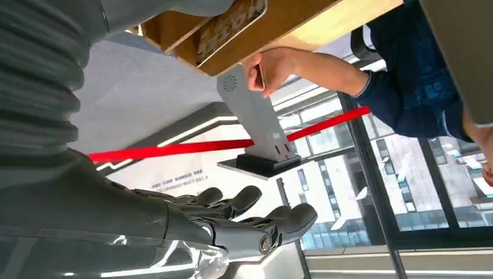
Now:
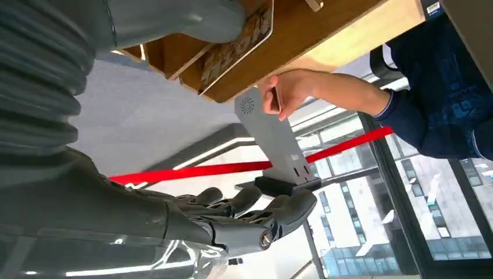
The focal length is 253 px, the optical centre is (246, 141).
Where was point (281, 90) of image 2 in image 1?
[265, 68]
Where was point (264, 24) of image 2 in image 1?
[259, 2]
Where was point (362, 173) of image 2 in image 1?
[339, 152]
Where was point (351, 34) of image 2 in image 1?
[335, 13]
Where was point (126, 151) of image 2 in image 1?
[104, 130]
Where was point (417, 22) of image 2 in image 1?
[396, 3]
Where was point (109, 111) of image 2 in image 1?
[85, 86]
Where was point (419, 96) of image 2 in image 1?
[395, 78]
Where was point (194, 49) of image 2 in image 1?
[190, 23]
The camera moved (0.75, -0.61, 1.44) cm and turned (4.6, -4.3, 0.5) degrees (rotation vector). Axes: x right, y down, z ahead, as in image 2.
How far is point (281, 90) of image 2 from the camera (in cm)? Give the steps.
Same point in image 1: (265, 68)
Lens distortion: small
Without the rotation = (265, 68) rotated by (-4.6, 4.3, -0.5) degrees = (283, 89)
Shift in x = 283 - 281 = 2 px, too small to triangulate
Depth by eye ≈ 47.5 cm
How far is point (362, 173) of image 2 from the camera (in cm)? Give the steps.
Same point in image 1: (339, 152)
Lens distortion: small
Without the rotation = (339, 152) rotated by (-4.6, 4.3, -0.5) degrees = (362, 172)
Shift in y = 172 - 173 = -1 px, too small to triangulate
Depth by eye ≈ 337.2 cm
